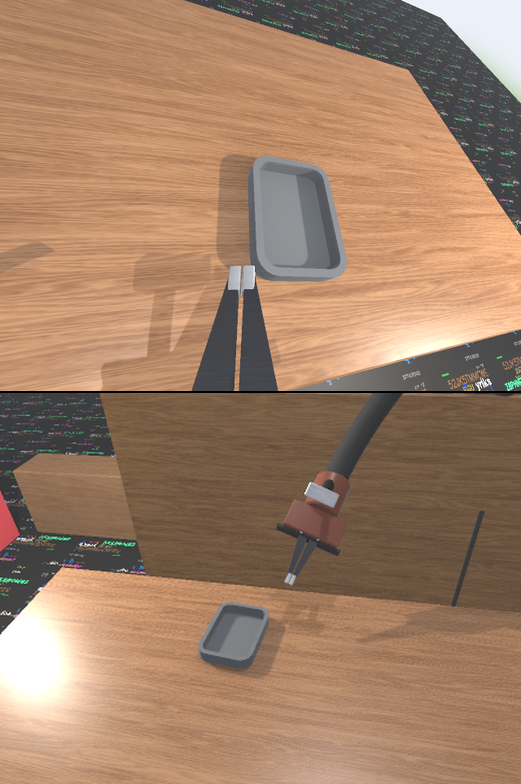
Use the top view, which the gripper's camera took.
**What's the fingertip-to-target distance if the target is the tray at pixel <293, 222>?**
13.5 cm.

